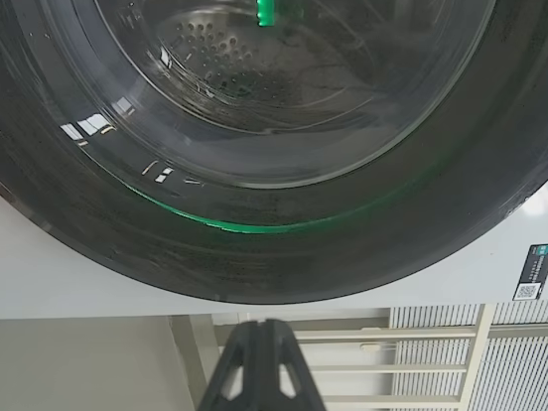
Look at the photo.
How far is the surface at (43, 303) from where the picture was taken? No need to be exact.
Roughly 0.47 meters.
Tell me the distance from the viewpoint to the surface at (134, 219). No need to be exact.
Roughly 0.41 meters.
From the camera, how far is the surface at (345, 163)? No need to be exact.
Roughly 0.44 meters.
For this image, is the camera closer to the surface at (9, 304) or not, when compared with the surface at (78, 119)?
No.
how far away is the surface at (384, 139) from the camera in this shot
No need to be exact.
Roughly 0.42 meters.
